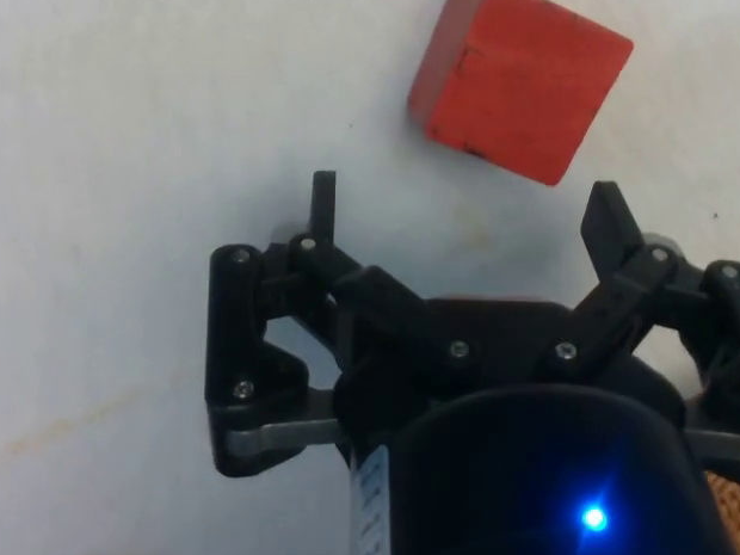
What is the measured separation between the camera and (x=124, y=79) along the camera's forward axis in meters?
0.261

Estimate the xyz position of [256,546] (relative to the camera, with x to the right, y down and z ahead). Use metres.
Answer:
(-0.056, 0.132, 0.357)

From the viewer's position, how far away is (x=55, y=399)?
0.313m

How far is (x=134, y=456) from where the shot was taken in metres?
0.329

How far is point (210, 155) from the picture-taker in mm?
274

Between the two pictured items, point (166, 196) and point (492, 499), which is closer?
point (492, 499)

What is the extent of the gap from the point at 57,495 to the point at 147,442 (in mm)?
51

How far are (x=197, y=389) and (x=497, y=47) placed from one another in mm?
191

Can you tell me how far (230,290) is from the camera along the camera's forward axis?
17.5 centimetres

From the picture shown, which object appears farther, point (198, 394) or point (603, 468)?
point (198, 394)

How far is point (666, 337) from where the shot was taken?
1.054ft

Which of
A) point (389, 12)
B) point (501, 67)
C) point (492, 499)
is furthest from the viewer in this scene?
point (389, 12)

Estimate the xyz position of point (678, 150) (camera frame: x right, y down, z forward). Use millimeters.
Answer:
(120, -49, 286)

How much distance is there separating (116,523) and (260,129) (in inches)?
7.97

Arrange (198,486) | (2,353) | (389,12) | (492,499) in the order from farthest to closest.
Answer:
(198,486) > (2,353) > (389,12) > (492,499)

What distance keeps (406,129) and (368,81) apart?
0.89 inches

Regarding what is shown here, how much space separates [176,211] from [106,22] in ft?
0.230

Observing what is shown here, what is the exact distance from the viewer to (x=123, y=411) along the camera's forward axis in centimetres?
31.8

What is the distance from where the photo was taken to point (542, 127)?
0.738ft

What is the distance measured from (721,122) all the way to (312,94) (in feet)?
0.516

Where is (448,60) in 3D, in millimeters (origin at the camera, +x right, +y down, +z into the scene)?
(24, -67, 225)

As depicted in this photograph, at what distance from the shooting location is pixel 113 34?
0.254 metres

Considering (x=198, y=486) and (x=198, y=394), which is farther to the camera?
(x=198, y=486)
